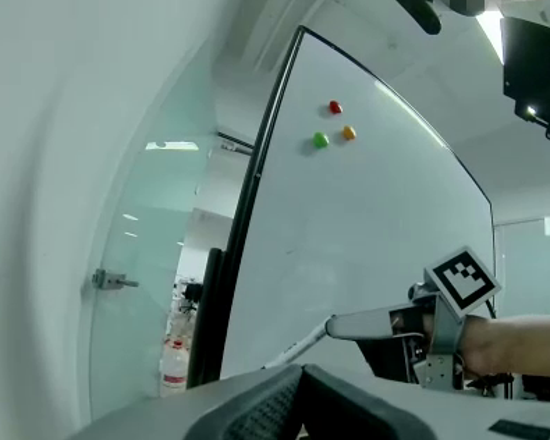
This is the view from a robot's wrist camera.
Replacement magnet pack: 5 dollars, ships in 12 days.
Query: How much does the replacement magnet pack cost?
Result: 5 dollars
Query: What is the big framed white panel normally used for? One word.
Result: Writing
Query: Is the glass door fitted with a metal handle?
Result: Yes, there's a metal handle on the glass door.
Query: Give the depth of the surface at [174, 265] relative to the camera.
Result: 1570 millimeters
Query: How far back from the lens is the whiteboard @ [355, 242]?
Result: 348 millimeters
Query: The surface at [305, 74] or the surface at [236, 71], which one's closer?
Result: the surface at [305, 74]
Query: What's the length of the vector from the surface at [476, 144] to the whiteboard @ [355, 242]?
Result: 4125 millimeters
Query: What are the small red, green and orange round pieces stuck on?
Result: They're stuck on the whiteboard.
